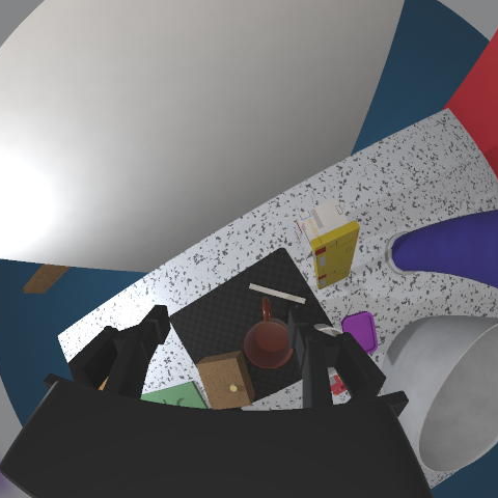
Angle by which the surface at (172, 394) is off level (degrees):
1°
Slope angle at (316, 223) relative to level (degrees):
0°
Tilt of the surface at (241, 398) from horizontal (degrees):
0°
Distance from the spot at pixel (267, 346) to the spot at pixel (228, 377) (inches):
4 inches
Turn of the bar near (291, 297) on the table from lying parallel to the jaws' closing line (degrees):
16°
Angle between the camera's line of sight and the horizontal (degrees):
77°
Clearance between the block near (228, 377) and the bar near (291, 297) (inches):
5 inches
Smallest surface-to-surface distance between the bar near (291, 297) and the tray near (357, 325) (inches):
3 inches
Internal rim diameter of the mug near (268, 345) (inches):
3 inches
